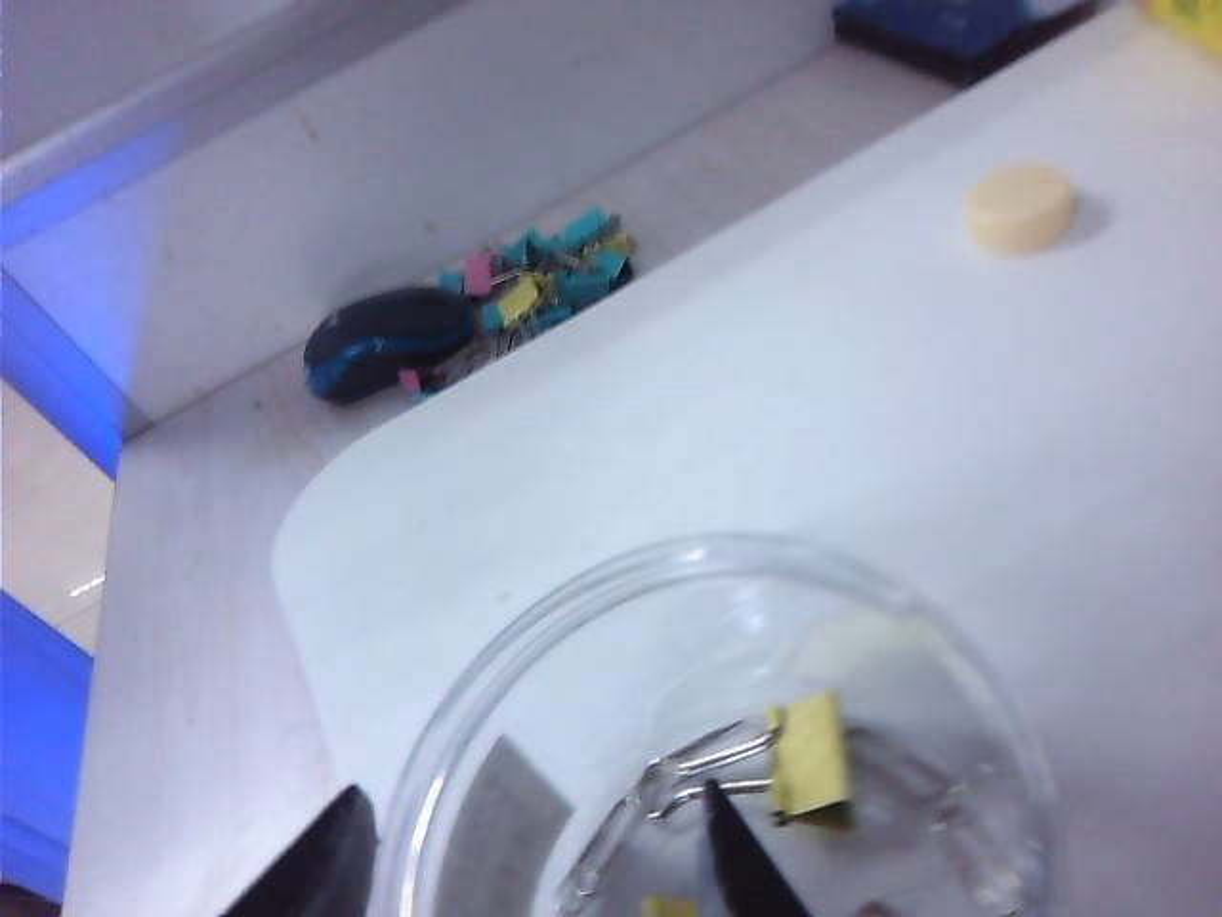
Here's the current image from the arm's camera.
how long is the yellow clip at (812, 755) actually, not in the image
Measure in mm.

about 25 millimetres

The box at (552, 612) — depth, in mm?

about 164 millimetres

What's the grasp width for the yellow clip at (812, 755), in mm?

about 16 millimetres

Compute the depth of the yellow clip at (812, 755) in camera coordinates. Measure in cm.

about 18.1 centimetres

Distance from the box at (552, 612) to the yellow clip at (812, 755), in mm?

about 64 millimetres

